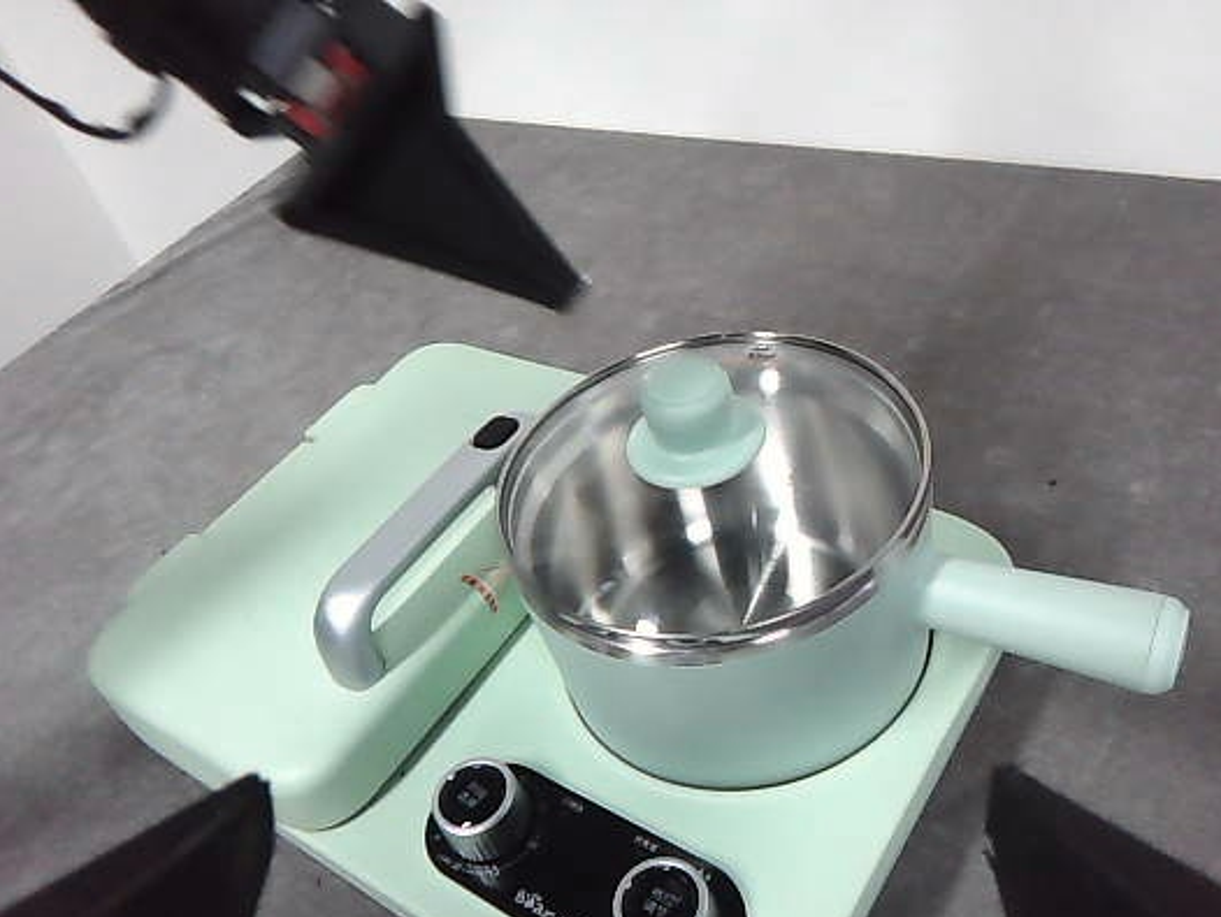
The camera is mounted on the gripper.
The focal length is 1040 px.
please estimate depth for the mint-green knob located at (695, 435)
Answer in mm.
352

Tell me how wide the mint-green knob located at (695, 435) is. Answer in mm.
42

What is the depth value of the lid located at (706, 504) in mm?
357

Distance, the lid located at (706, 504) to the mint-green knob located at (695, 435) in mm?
24

